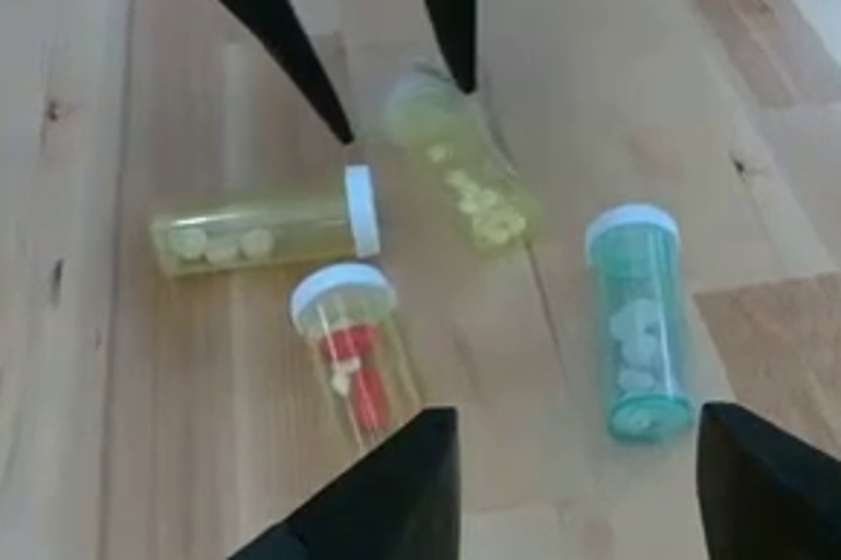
(1) Could you work out how the pale teal pill bottle near (x=633, y=242) must move to reach the yellowish bottle near (x=305, y=227), in terms of the camera's left/right, up/down and forward/back? Report lengths in millimeters. Use signs: + is right and down and forward. Return JSON.
Solution: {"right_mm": -92, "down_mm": -5, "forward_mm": 12}
(2) At a 10mm opening, is the pale teal pill bottle near (x=633, y=242) too wide for the gripper fingers? Return JSON.
Solution: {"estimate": true}
